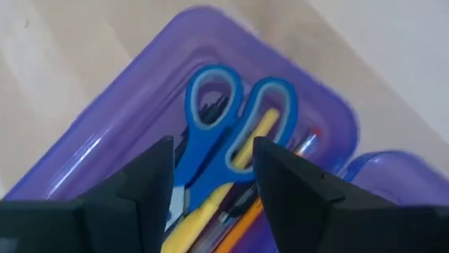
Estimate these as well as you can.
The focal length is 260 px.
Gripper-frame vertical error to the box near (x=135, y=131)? 30 mm down
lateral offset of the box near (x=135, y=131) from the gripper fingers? 54 mm to the left
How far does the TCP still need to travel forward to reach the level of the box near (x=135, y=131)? 83 mm
